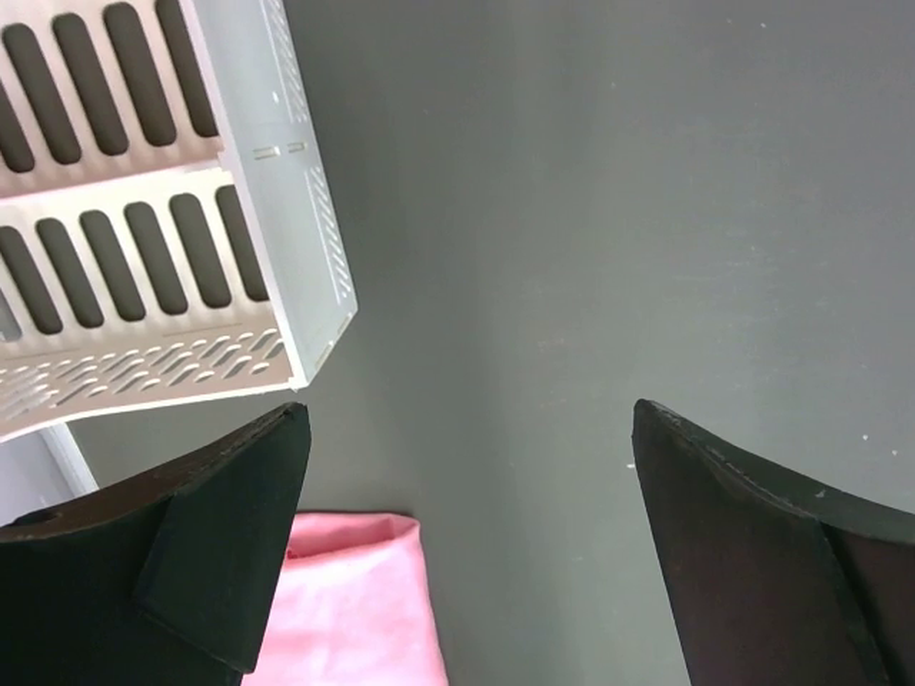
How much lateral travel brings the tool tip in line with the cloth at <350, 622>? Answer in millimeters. Roughly 70 mm to the left.
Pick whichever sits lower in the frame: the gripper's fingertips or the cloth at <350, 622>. In the frame, the cloth at <350, 622> appears lower than the gripper's fingertips.
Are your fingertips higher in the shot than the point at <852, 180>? No.
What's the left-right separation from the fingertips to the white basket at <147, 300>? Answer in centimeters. Close to 16.5 cm to the left.
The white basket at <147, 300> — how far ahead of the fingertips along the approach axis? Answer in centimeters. The white basket at <147, 300> is 11.7 cm ahead.
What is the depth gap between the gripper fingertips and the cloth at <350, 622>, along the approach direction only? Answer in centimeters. Approximately 0.5 cm.
